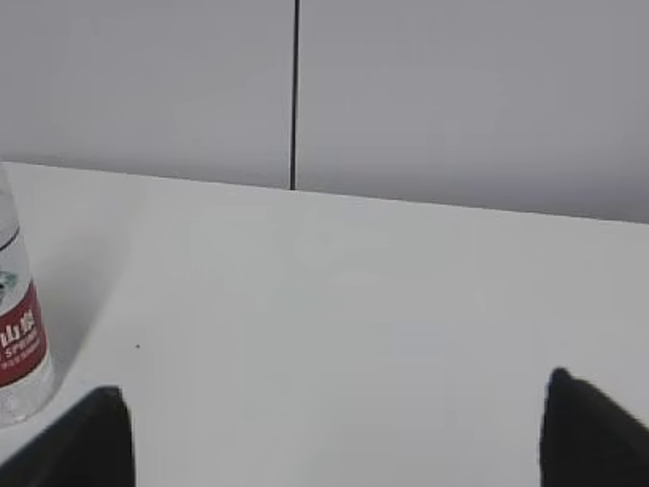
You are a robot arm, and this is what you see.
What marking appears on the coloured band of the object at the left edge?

White lettering on red

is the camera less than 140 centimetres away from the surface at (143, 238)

yes

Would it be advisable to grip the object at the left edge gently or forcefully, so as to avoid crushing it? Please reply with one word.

Gently

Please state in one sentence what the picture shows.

A partly visible plastic bottle stands at the left of a mostly empty white surface, with grey panels behind it and two dark gripper fingers at the lower corners.

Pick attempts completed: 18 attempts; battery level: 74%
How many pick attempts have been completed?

18 attempts

